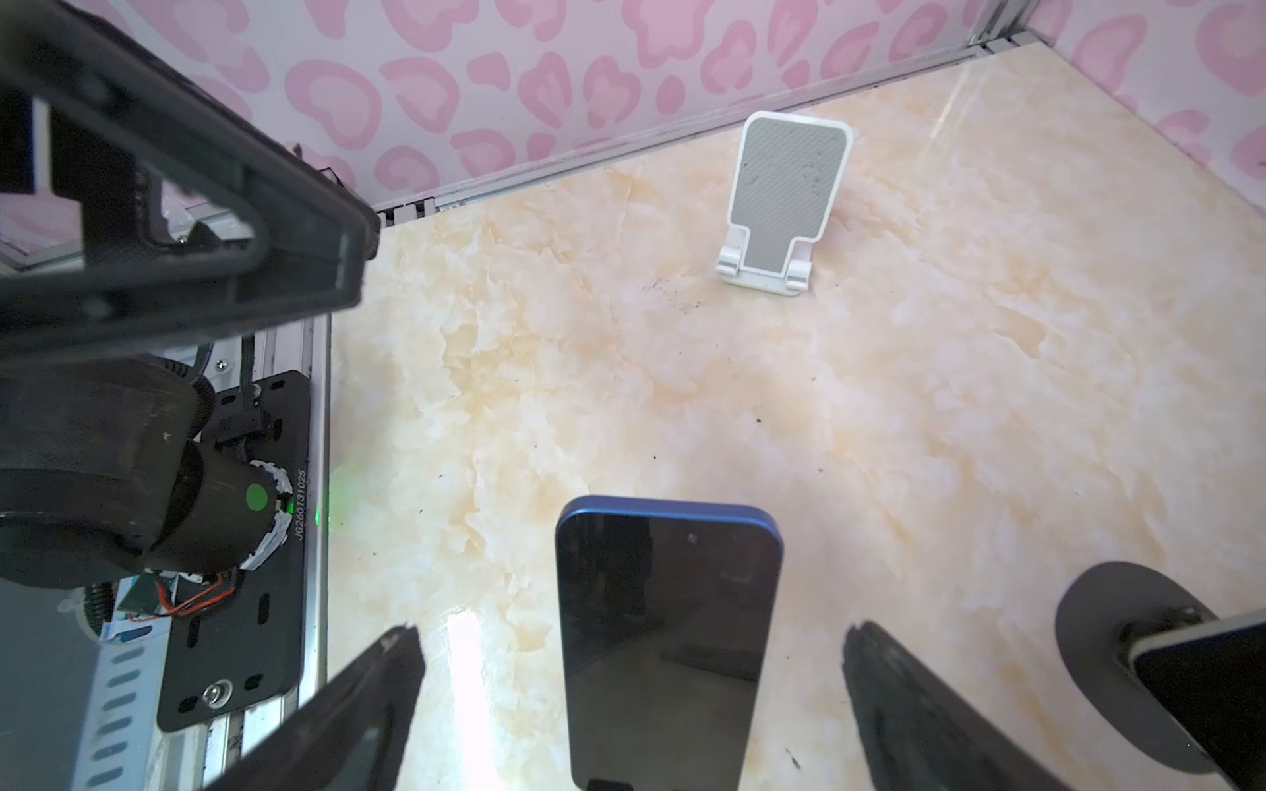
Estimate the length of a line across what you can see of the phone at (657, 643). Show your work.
Actual span ~ 7.1 cm
Opposite edges: (562, 643), (765, 643)
Span in the image = 765 - 562 = 203 px
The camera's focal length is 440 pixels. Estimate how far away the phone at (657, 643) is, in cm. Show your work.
Distance = focal length * actual span / span in the image = 440 * 7.1 / 203 = 15.4 cm
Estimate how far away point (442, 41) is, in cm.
38.1
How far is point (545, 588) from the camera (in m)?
0.260
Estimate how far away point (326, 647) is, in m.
0.256
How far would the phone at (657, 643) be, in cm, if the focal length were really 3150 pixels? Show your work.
Distance = focal length * actual span / span in the image = 3150 * 7.1 / 203 = 110.2 cm
